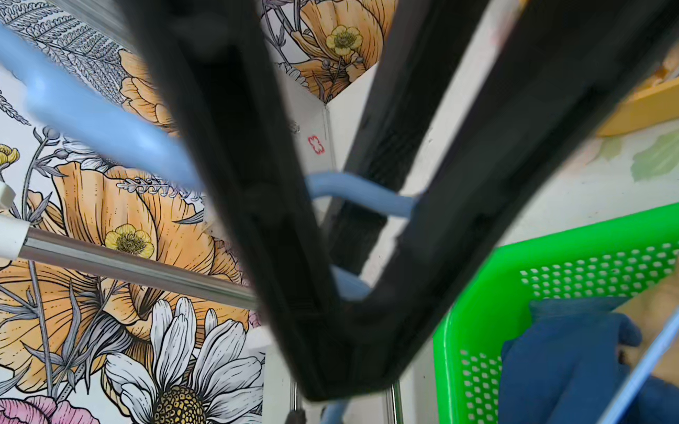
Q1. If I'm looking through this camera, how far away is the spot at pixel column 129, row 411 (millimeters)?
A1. Maybe 427 millimeters.

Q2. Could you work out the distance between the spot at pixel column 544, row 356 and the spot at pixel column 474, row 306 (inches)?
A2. Just about 3.7 inches.

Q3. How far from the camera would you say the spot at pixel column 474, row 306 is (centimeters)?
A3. Roughly 29.4 centimeters.

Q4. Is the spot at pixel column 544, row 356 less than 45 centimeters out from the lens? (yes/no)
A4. yes

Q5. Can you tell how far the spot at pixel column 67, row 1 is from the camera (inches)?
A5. About 21.7 inches from the camera.

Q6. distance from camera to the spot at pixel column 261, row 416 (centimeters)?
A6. The spot at pixel column 261, row 416 sits about 55.8 centimeters away.

